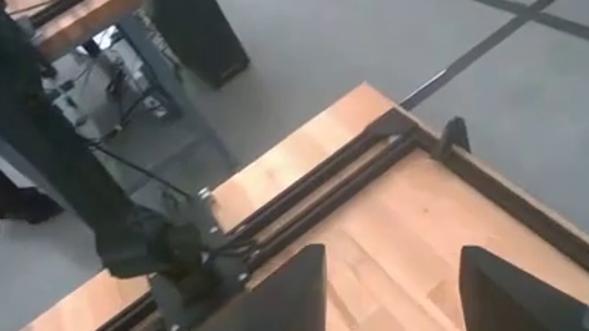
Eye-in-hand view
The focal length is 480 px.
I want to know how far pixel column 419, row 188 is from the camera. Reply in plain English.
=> In this image, the depth of pixel column 419, row 188 is roughly 64.7cm.
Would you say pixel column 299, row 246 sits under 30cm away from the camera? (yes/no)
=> no
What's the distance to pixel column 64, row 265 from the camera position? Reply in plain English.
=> The distance between the lens and pixel column 64, row 265 is 223.7cm.
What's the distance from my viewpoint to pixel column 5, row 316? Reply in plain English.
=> From where the picture was taken, pixel column 5, row 316 is about 216.0cm away.
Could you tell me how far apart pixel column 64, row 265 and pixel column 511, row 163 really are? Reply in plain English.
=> The distance of pixel column 64, row 265 from pixel column 511, row 163 is about 193.1cm.
